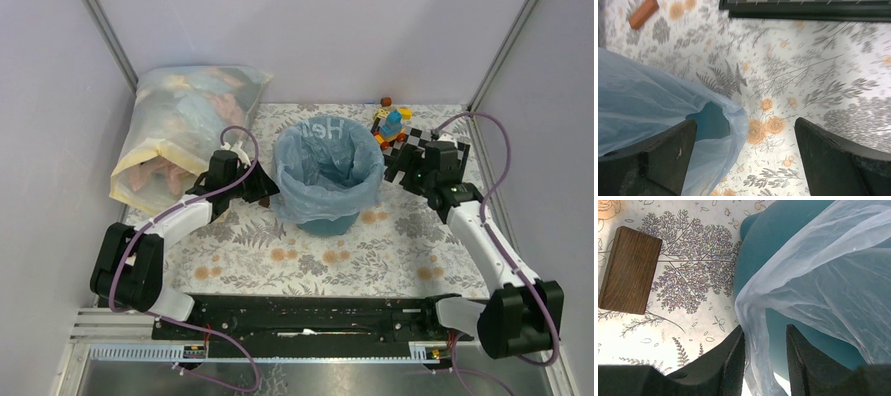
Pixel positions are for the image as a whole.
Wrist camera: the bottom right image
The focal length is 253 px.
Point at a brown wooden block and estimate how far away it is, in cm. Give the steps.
Pixel: (630, 270)
Edge pixels: (619, 312), (639, 232)
Apparent size = √((639 - 619)² + (312 - 232)²) = 82 px
Physical size ≈ 5.9 cm
Distance = focal length × physical size / apparent size = 253 × 5.9 / 82 = 18.2 cm
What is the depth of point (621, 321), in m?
0.19
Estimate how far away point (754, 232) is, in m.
0.22
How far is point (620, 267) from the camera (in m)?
0.18
